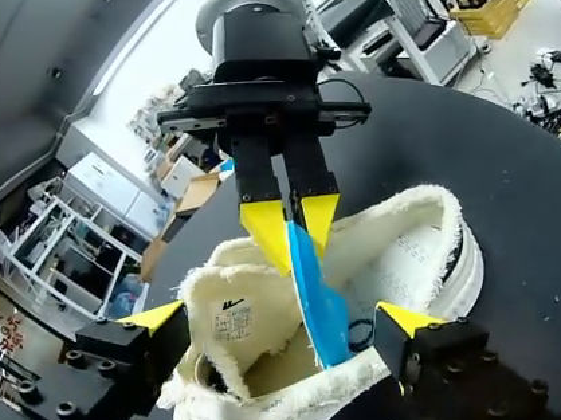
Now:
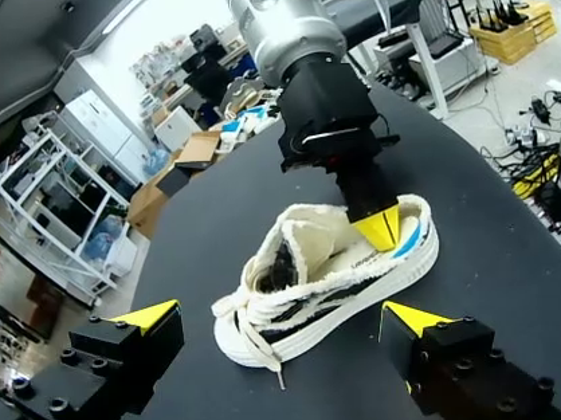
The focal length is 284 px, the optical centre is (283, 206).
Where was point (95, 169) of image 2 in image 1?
[108, 230]
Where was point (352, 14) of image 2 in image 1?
[327, 22]
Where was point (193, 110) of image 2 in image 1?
[197, 158]
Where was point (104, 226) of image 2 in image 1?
[124, 285]
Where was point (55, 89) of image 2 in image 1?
[57, 155]
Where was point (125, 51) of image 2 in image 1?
[119, 109]
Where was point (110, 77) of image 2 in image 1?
[109, 136]
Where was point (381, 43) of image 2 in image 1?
[366, 49]
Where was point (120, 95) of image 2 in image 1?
[122, 154]
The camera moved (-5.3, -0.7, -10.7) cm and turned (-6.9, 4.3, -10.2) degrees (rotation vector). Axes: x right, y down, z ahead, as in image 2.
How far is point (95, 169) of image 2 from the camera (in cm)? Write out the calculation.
Match in image 1: (108, 230)
Lens distortion: too large to triangulate
Estimated depth: about 338.9 cm
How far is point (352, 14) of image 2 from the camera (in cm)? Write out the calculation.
Match in image 1: (327, 22)
Lens distortion: too large to triangulate
Estimated depth: about 121.6 cm
